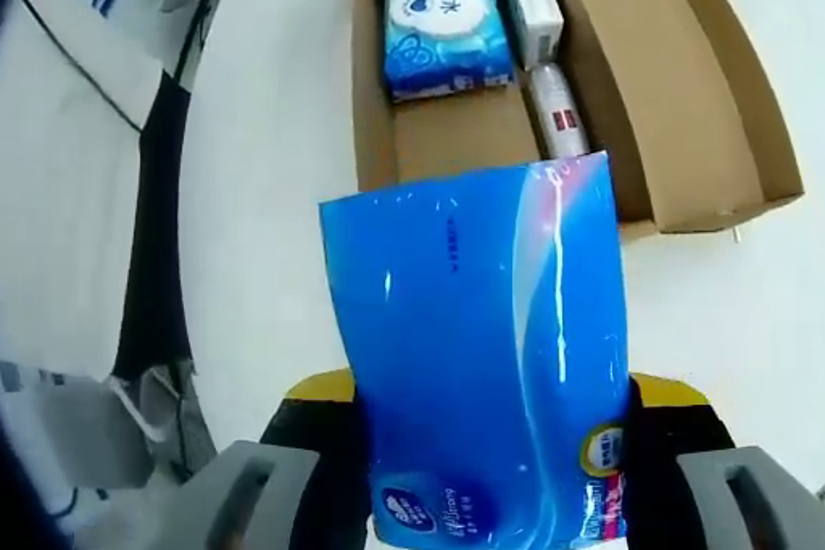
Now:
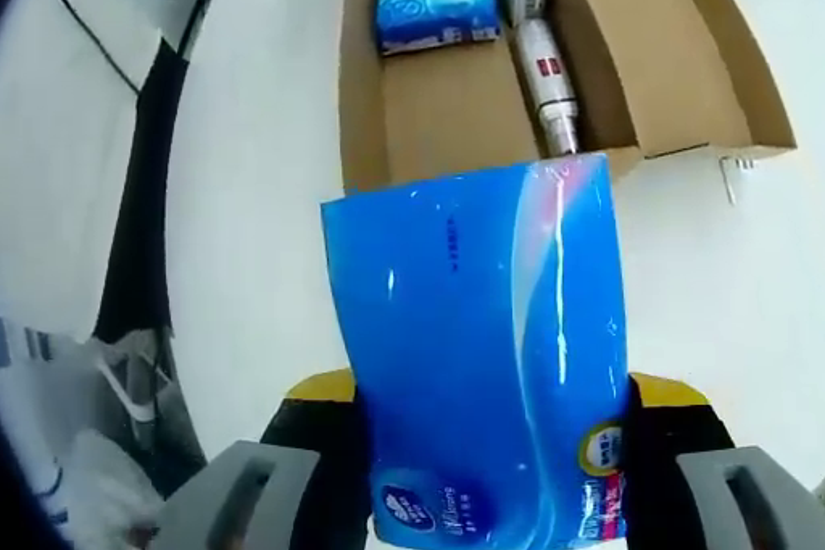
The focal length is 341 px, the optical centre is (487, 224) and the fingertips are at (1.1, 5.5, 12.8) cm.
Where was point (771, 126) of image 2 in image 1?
[781, 174]
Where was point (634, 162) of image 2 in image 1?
[647, 233]
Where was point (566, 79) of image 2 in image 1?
[582, 133]
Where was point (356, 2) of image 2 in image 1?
[363, 42]
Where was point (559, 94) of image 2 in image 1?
[575, 149]
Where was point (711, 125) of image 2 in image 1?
[723, 186]
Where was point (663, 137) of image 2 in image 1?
[677, 207]
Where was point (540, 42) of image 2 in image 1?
[555, 92]
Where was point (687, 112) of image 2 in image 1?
[700, 176]
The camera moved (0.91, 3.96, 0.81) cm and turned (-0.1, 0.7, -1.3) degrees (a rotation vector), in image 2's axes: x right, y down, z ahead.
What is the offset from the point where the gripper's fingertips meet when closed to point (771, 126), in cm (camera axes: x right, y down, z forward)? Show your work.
Same point in image 1: (781, 174)
Lens distortion: too large to triangulate
Depth by eye ~ 19.4 cm
Right of the camera ~ 22.7 cm
Down from the camera ~ -7.9 cm
From the fingertips = (right, down, depth) - fingertips = (22.7, -7.9, 19.4) - (1.1, 5.5, 12.8) = (21.6, -13.4, 6.6) cm
Would closing now pinch that exact spot? no
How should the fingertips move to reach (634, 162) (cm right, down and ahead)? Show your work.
Same point in image 1: (647, 233)
Lens distortion: too large to triangulate
Depth by eye ~ 16.2 cm
Right of the camera ~ 7.5 cm
Down from the camera ~ -3.2 cm
From the fingertips = (right, down, depth) - fingertips = (7.5, -3.2, 16.2) - (1.1, 5.5, 12.8) = (6.4, -8.7, 3.4) cm
Would closing now pinch that exact spot? no
